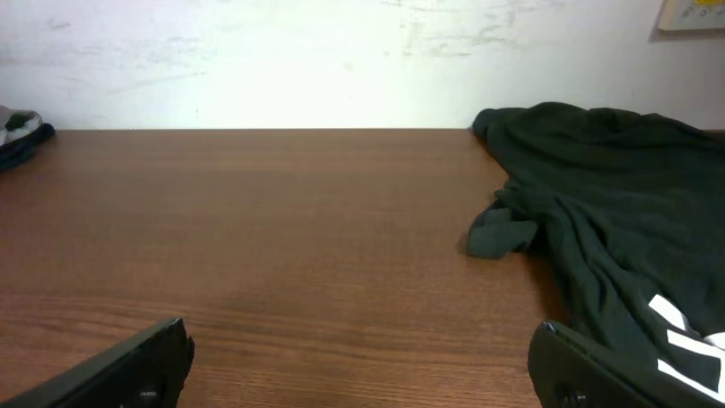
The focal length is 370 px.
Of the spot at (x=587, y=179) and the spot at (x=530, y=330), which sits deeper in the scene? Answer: The spot at (x=587, y=179) is more distant.
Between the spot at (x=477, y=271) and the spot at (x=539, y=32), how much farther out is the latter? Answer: 0.184 meters more distance.
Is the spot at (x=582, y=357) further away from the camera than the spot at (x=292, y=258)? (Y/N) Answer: N.
